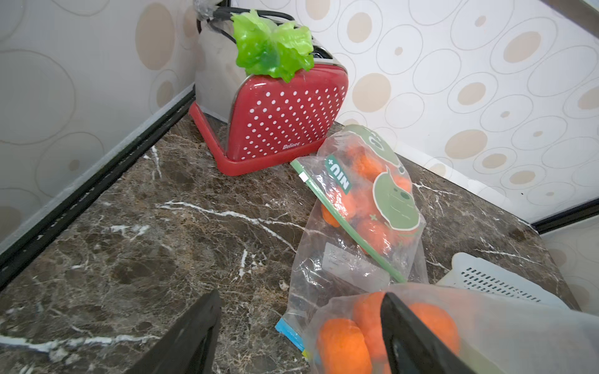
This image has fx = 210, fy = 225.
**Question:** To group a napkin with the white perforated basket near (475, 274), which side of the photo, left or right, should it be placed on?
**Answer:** right

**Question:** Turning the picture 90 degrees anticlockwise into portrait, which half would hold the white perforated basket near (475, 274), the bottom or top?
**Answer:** top

